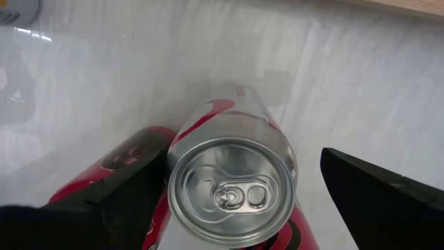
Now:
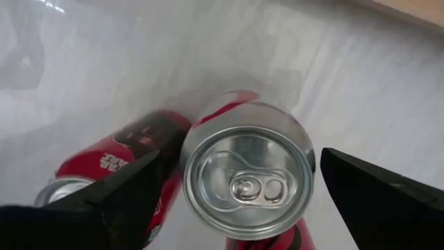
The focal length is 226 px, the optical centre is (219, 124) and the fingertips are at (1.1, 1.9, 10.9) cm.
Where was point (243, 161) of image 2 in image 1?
[223, 172]
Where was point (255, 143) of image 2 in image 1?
[233, 153]
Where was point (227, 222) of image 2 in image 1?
[217, 232]
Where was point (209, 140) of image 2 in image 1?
[188, 155]
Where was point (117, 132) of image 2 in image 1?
[105, 157]
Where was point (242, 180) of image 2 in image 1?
[225, 191]
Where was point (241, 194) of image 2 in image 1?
[227, 203]
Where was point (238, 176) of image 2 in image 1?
[221, 187]
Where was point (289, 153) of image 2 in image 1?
[268, 159]
